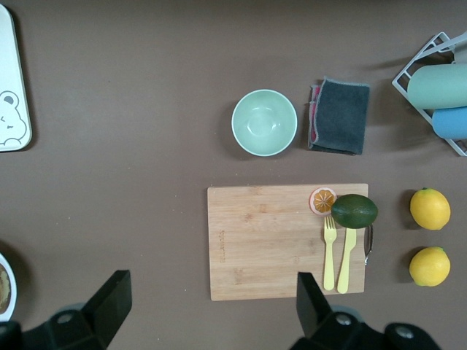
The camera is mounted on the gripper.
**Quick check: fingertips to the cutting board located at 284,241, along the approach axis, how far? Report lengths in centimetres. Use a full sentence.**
The fingertips would draw level with the cutting board located at 284,241 after a forward move of 40 centimetres.

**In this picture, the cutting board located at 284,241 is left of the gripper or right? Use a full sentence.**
With the gripper as reference, the cutting board located at 284,241 sits to the right.

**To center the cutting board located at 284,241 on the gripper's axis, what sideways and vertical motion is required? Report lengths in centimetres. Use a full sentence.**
The in-plane displacement from the gripper axis to the cutting board located at 284,241 amounts to 12 centimetres to the right and 12 centimetres down.

